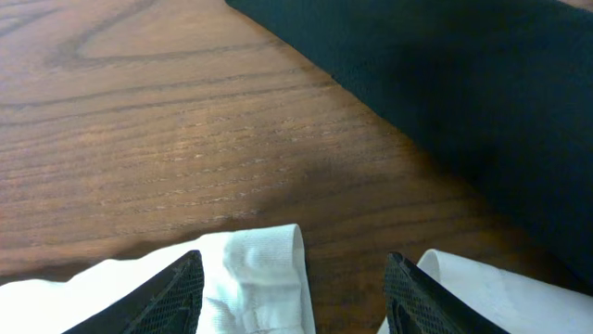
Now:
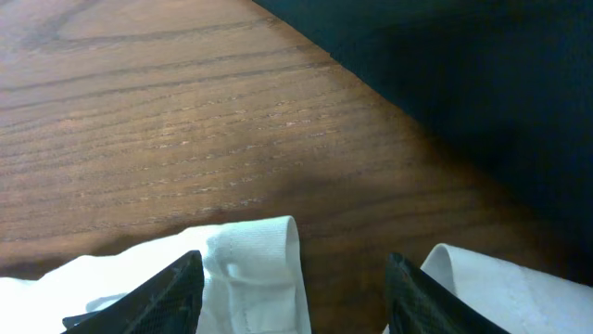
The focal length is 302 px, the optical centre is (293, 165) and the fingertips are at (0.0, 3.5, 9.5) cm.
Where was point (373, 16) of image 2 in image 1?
[371, 42]
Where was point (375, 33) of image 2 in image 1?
[373, 59]
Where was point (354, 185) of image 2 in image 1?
[353, 195]
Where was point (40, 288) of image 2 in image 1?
[67, 289]
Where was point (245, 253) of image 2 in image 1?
[255, 257]
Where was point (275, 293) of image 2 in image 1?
[282, 294]
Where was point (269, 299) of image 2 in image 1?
[276, 299]
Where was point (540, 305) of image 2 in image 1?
[515, 303]
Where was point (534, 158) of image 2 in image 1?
[511, 172]
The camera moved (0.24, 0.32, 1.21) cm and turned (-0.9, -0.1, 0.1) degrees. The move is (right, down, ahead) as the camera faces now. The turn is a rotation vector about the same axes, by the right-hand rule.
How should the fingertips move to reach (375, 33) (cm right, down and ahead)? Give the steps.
Same point in image 1: (373, 59)
Lens distortion: small
With the camera's turn undone = (373, 59) rotated by (0.9, 0.1, -0.1) degrees = (374, 53)
Disparity in y = 53 - 33 = 20 px
Pixels from centre = 53 - 165 = -112 px
Depth = (focal length * move down - pixels from centre * move ahead) / disparity = (302 * 0.32 - (-112) * 1.21) / 20 = (96.64 - (-135.52)) / 20 = 232.16 / 20 = 11.6 cm
Right of the camera = (x - centre x) * depth / focal length = (375 - 293) * 11.6 / 302 = 3.1 cm
Down from the camera = (y - centre y) * depth / focal length = (33 - 165) * 11.6 / 302 = -5.1 cm
From the fingertips = (right, down, depth) - fingertips = (3.1, -5.1, 11.6) - (0.0, 3.5, 9.5) = (3.1, -8.6, 2.1) cm
Between the fingers? no
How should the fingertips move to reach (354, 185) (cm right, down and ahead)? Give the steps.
Same point in image 1: (353, 195)
Lens distortion: small
With the camera's turn undone = (353, 195) rotated by (0.9, 0.1, -0.1) degrees = (354, 190)
Disparity in y = 190 - 185 = 5 px, too small to triangulate
Estimated depth: about 11.0 cm
Right of the camera = (x - centre x) * depth / focal length = (354 - 293) * 11.0 / 302 = 2.2 cm
Down from the camera = (y - centre y) * depth / focal length = (185 - 165) * 11.0 / 302 = 0.7 cm
From the fingertips = (right, down, depth) - fingertips = (2.2, 0.7, 11.0) - (0.0, 3.5, 9.5) = (2.2, -2.8, 1.5) cm
Between the fingers? no
